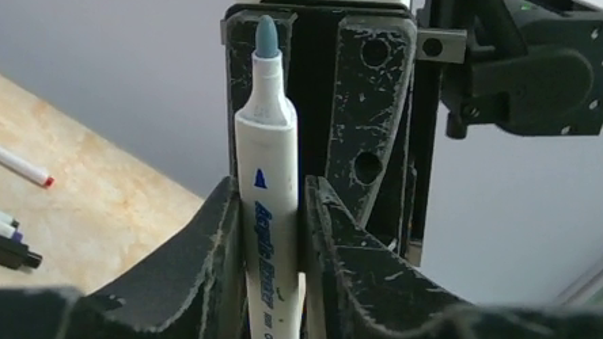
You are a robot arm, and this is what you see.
Question: Relative to the black cap at (6,251), is steering to the right a move away from or toward it?
Answer: away from

Question: If the black cap at (6,251) gets towed away from the middle of the image, which side goes last, left or right?
Answer: right

